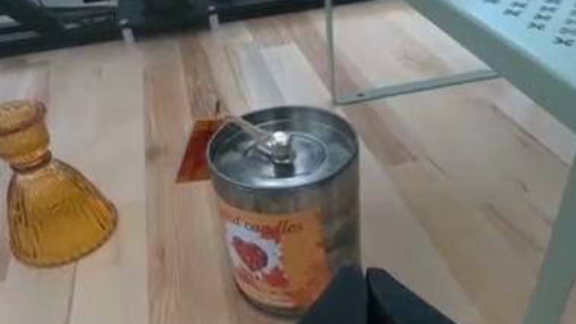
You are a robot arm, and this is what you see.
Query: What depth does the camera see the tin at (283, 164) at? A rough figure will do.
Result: 24 centimeters.
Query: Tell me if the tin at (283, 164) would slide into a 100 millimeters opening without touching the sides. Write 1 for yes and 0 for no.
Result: 1
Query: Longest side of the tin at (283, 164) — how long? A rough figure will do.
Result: 11 centimeters.
